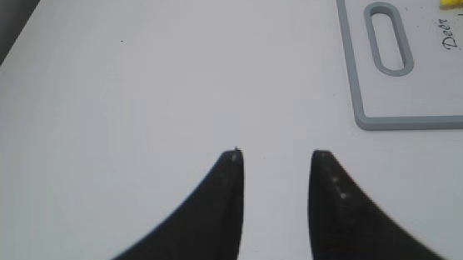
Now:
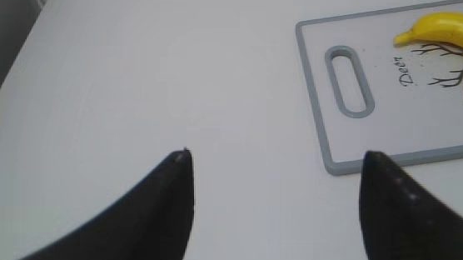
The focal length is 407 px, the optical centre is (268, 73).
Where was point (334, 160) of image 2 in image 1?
[366, 115]
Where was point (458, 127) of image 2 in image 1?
out of view
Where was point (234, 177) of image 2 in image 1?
[261, 121]
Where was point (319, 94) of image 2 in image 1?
[355, 49]
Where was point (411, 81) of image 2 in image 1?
[455, 45]
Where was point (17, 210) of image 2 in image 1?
[44, 129]
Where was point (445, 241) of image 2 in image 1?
on the gripper
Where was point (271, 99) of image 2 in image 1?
[305, 50]
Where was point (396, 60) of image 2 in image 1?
[441, 22]
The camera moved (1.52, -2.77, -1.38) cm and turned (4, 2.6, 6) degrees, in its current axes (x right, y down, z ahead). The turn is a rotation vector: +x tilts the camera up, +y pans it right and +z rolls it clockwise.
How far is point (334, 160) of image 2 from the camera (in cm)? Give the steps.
Same point in image 1: (366, 115)
Lens distortion: small
Corrected for the turn = (366, 115) rotated by (-4, -2.6, -6) degrees = (353, 134)
Parallax in y = 134 − 160 = -26 px
Pixels from centre = 134 − 73 = 61 px
Depth = (focal length × move down − pixels from centre × move ahead) ÷ parallax = (407 × (-2.77) − 61 × (-1.38)) ÷ (-26) = (-1127.39 − (-84.18)) ÷ (-26) = -1043.21 ÷ (-26) = 40.1 cm
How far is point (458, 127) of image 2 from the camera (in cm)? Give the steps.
Same point in image 1: out of view, so can't triangulate
Estimated depth ≈ 41.6 cm
